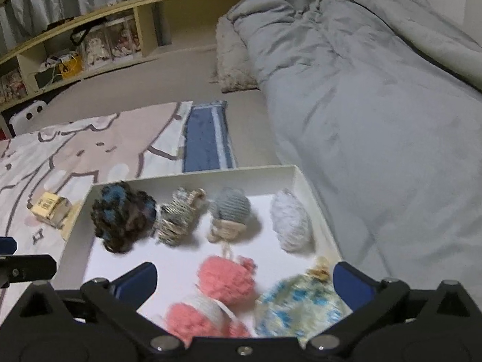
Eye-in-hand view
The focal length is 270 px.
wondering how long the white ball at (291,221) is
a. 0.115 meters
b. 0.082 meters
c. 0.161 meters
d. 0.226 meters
b
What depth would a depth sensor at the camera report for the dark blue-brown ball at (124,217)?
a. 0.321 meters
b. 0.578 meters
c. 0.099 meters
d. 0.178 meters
a
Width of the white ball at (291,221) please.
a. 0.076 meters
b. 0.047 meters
b
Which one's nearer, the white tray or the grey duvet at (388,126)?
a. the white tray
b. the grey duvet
b
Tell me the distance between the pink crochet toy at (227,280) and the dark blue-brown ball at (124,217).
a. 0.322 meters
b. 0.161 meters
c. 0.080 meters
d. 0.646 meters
b
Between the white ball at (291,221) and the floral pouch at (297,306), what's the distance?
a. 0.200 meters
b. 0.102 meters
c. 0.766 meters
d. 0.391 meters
b
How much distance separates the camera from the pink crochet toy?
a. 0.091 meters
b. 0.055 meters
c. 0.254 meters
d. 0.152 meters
c
